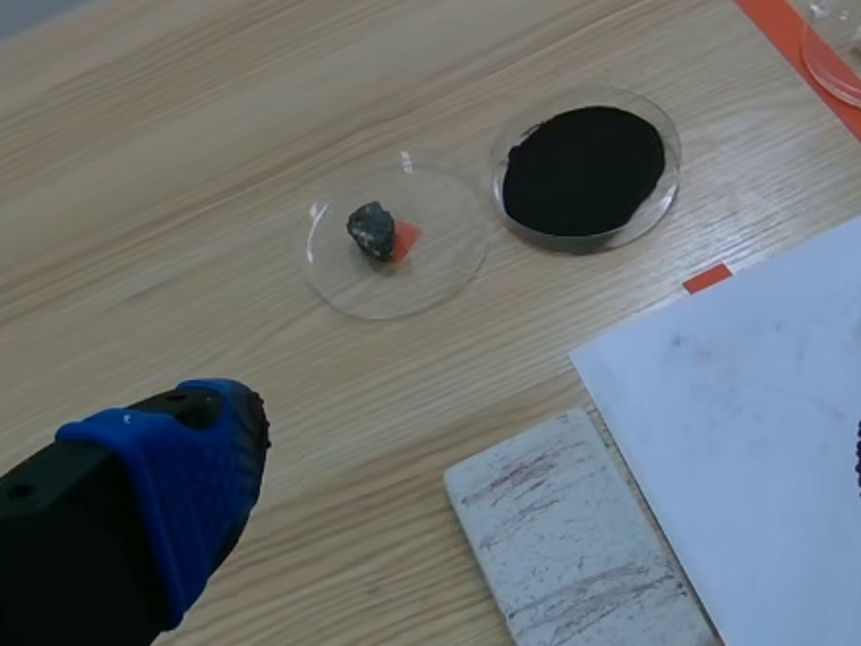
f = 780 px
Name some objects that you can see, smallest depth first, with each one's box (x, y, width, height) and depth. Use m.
black rock: [347, 201, 49, 63]; 0.347 m
black powder: [502, 106, 164, 130]; 0.358 m
clear petri dish: [303, 152, 194, 167]; 0.363 m

